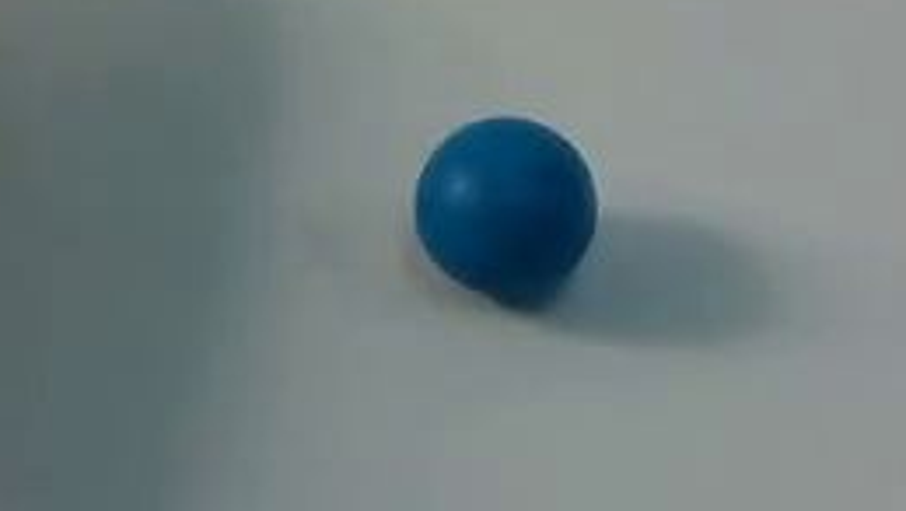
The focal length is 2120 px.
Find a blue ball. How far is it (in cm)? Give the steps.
Pixel: (505, 190)
Edges: (466, 286), (546, 126)
Size in the image = √((546 − 466)² + (286 − 126)²) = 179 px
True size ≈ 4.2 cm
Distance = focal length × true size ÷ size in the image = 2120 × 4.2 ÷ 179 = 49.7 cm
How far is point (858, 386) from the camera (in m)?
0.507
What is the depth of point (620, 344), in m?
0.518
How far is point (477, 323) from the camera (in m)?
0.524
